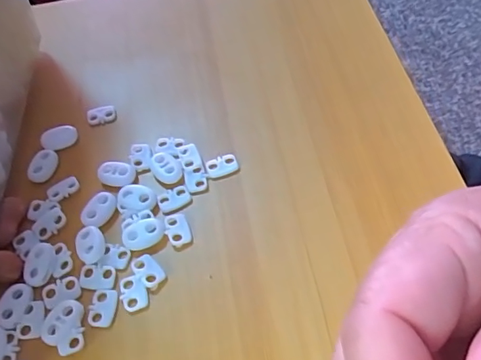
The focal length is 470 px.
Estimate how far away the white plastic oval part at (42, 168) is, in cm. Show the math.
Opposite edges: (43, 149), (43, 182)
Real size ~ 2.0 cm
Size in the image = 182 - 149 = 33 px
Distance from the camera = focal length * real size / size in the image = 470 * 2.0 / 33 = 28.5 cm
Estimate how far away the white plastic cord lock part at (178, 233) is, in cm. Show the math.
Opposite edges: (171, 214), (182, 247)
Real size ~ 1.8 cm
Size in the image = sqrt((182 - 171)**2 + (247 - 214)**2) = 35 px
Distance from the camera = focal length * real size / size in the image = 470 * 1.8 / 35 = 24.2 cm
